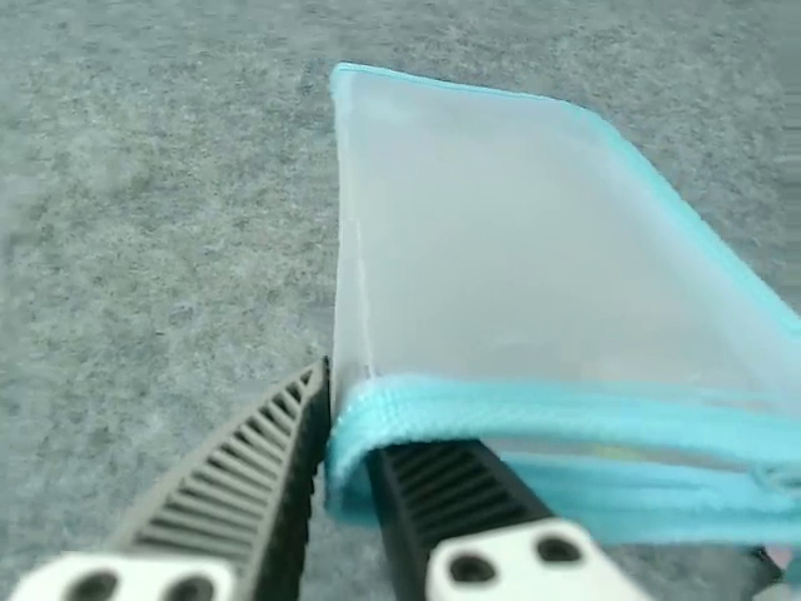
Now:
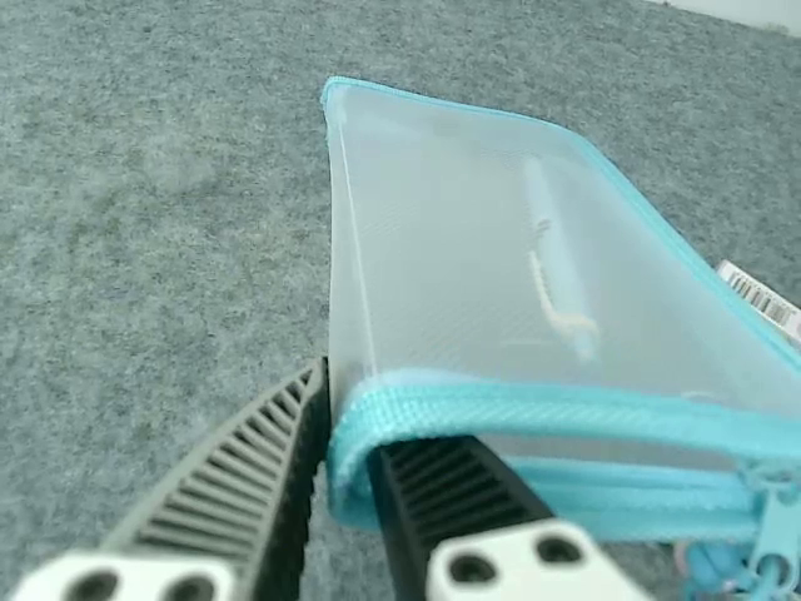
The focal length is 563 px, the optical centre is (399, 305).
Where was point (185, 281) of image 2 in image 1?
[127, 281]
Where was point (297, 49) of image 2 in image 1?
[220, 31]
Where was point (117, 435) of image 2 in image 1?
[74, 441]
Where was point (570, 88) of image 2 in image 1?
[502, 46]
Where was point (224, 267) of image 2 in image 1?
[165, 263]
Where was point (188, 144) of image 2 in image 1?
[116, 141]
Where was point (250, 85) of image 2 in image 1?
[176, 74]
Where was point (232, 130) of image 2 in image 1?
[160, 122]
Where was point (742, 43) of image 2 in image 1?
out of view
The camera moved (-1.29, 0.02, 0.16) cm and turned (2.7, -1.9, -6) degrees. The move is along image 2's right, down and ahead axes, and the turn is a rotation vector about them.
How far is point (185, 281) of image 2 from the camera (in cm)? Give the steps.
Match in image 1: (127, 281)
Lens distortion: small
With the camera's turn undone = (127, 281) rotated by (-2.7, 1.9, 6) degrees = (153, 281)
Parallax in x = 153 - 185 = -32 px
Pixels from centre = 153 - 399 = -246 px
Depth = (focal length · move right - pixels from centre · move ahead) / parallax = (563 · (-1.29) - (-246) · 0.16) / (-32) = (-726.27 - (-39.36)) / (-32) = -686.91 / (-32) = 21.5 cm
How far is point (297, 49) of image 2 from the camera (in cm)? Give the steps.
Match in image 1: (220, 31)
Lens distortion: small
With the camera's turn undone = (220, 31) rotated by (-2.7, 1.9, 6) degrees = (271, 50)
Parallax in x = 271 - 297 = -26 px
Pixels from centre = 271 - 399 = -128 px
Depth = (focal length · move right - pixels from centre · move ahead) / parallax = (563 · (-1.29) - (-128) · 0.16) / (-26) = (-726.27 - (-20.48)) / (-26) = -705.79 / (-26) = 27.1 cm
